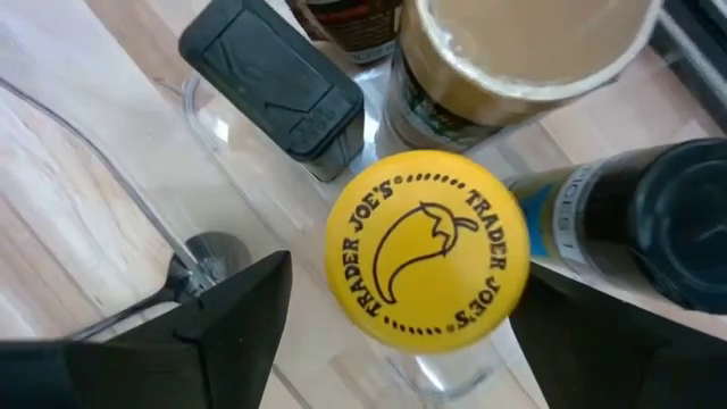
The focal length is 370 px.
lateral correction for the dark-capped bottle seen at (666, 216)	right: 6.5 cm
the pale lid seen at (525, 46) left or right of hand	right
the black rectangular cap seen at (273, 83) offset from fingertips	left: 3.8 cm, up: 5.1 cm, forward: 2.3 cm
gripper-frame up/down to the dark-capped bottle seen at (666, 216)	up: 2.1 cm
TCP move to the yellow-lidded jar seen at (428, 245) (L/R, U/D, F/B)	right: 0.4 cm, up: 1.8 cm, back: 2.1 cm
